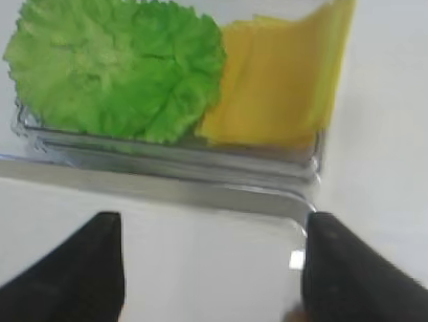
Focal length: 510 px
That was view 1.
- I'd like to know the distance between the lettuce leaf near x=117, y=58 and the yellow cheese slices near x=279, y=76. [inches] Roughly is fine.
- 5 in
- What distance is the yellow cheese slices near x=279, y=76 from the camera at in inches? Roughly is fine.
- 13 in
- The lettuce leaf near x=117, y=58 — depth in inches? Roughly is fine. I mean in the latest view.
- 14 in
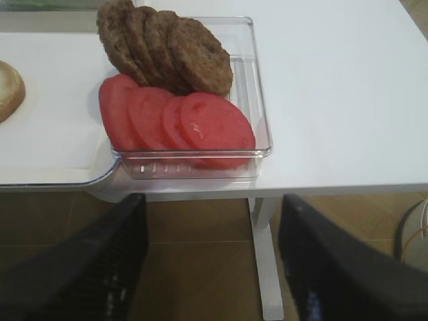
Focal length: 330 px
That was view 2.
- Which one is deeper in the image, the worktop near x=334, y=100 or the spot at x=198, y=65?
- the worktop near x=334, y=100
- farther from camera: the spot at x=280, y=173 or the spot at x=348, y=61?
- the spot at x=348, y=61
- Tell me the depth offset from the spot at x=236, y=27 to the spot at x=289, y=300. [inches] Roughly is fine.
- 21 in
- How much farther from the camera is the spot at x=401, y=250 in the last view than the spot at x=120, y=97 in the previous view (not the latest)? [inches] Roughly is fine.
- 29 in
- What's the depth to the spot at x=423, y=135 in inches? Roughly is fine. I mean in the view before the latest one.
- 13 in
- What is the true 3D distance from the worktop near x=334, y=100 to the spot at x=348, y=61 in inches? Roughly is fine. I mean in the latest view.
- 3 in
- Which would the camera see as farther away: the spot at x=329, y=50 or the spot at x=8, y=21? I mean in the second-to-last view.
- the spot at x=8, y=21
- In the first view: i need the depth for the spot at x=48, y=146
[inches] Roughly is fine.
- 13 in
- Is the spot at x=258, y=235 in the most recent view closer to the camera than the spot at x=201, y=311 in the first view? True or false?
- false
